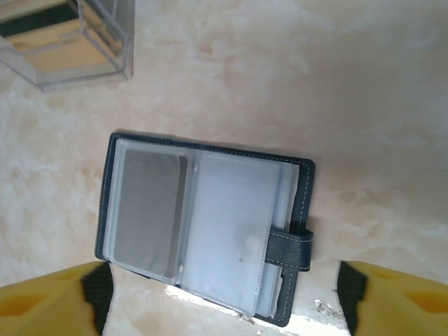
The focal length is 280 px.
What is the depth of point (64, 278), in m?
0.077
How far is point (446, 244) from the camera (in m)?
0.141
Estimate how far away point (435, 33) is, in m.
0.145
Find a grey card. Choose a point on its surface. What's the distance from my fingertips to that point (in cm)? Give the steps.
Where the fingertips would meet: pixel (225, 275), depth ≈ 9.3 cm
Grey card: pixel (145, 210), depth ≈ 19.9 cm
Forward = object depth − fingertip depth = 19.9 − 9.3 = 10.6 cm
Right of the fingertips ≈ -5.7 cm
Down from the fingertips ≈ -0.7 cm
Straight-line distance = √(forward² + right² + down²) = √(10.6² + (-5.7)² + (-0.7)²) = 12.1 cm
